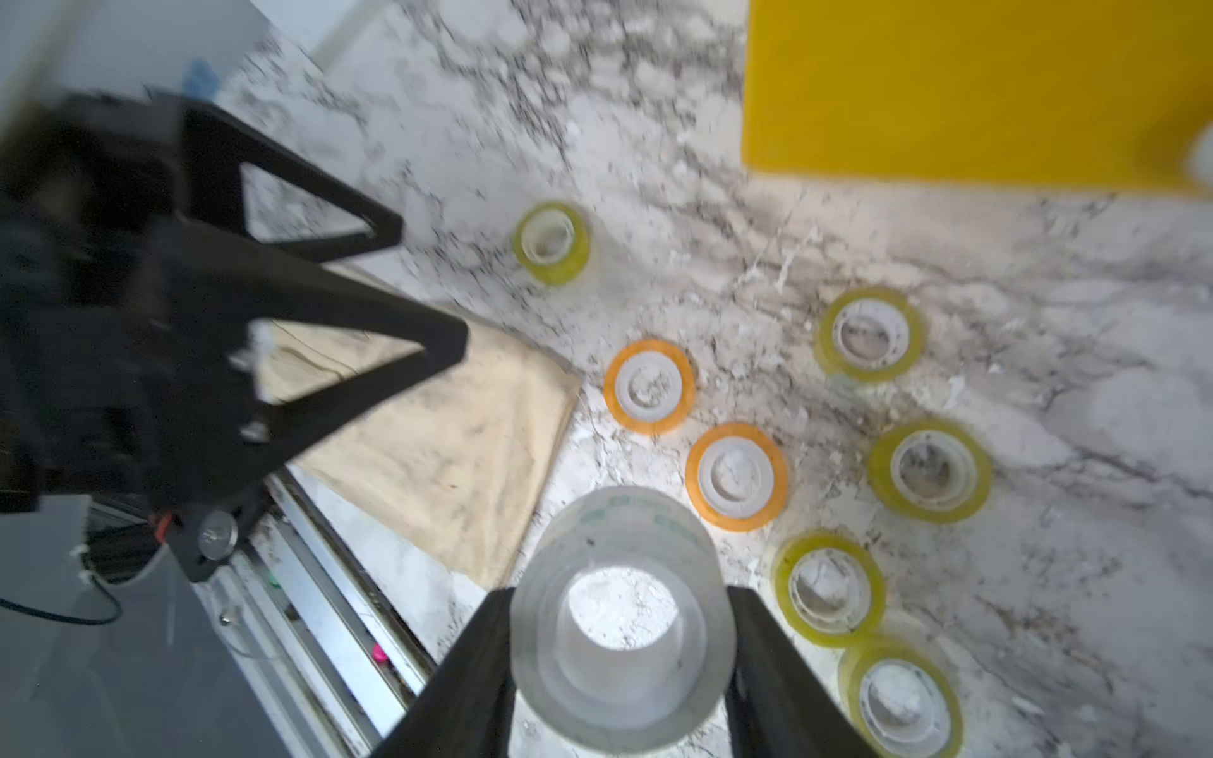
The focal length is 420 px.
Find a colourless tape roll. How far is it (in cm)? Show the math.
Pixel: (621, 701)
Opposite edges: (510, 619), (733, 619)
Apparent size = 733 - 510 = 223 px
Physical size ≈ 4.3 cm
Depth = focal length * physical size / apparent size = 420 * 4.3 / 223 = 8.1 cm
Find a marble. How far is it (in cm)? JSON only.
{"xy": [486, 106], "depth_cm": 32.9}
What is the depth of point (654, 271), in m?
0.271
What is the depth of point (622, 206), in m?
0.286
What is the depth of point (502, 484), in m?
0.254
